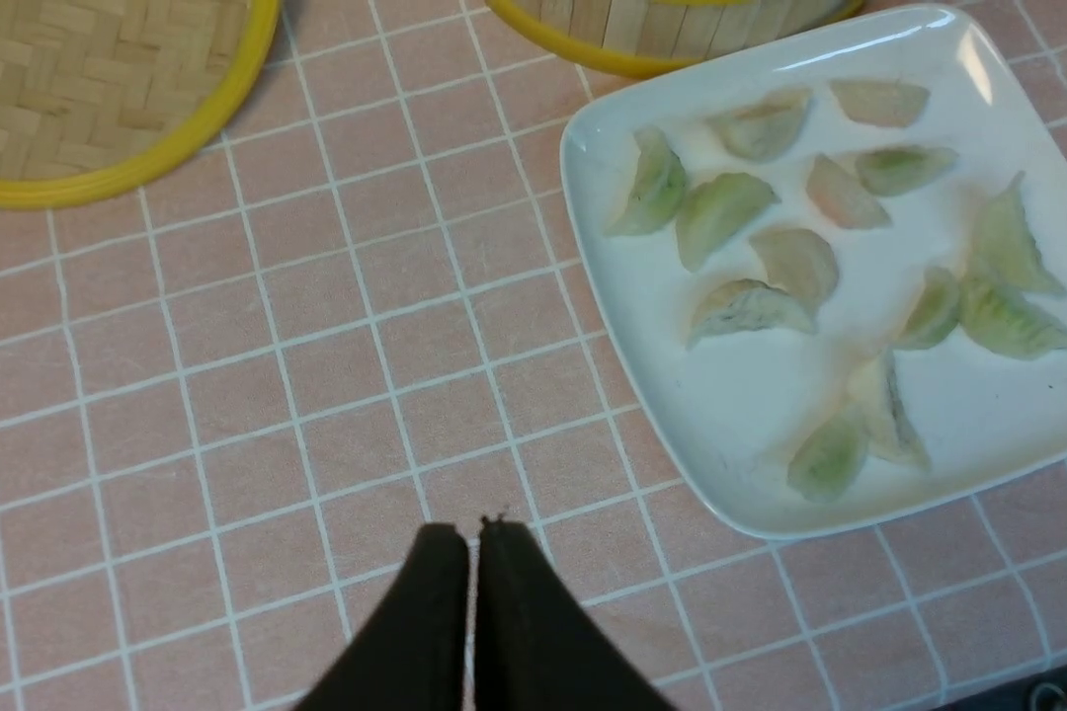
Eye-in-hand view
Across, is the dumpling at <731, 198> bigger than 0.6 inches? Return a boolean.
true
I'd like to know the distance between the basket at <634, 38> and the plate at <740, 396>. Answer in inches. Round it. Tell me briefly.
The distance is about 7 inches.
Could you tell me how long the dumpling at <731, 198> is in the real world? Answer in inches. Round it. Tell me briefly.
close to 2 inches
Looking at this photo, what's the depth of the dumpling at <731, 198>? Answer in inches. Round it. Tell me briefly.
Around 17 inches.
